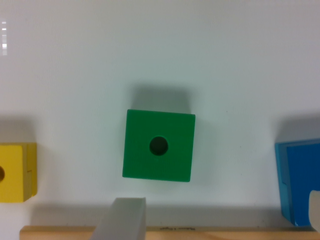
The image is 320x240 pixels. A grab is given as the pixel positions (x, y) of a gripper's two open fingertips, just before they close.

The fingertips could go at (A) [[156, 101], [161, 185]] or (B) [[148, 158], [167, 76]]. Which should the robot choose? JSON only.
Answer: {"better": "A", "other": "finger_hits_object"}

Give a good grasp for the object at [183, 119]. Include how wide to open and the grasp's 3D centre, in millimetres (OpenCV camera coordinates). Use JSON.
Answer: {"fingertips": [[115, 140], [202, 146]], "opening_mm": 81, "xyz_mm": [-2, 23, 288]}

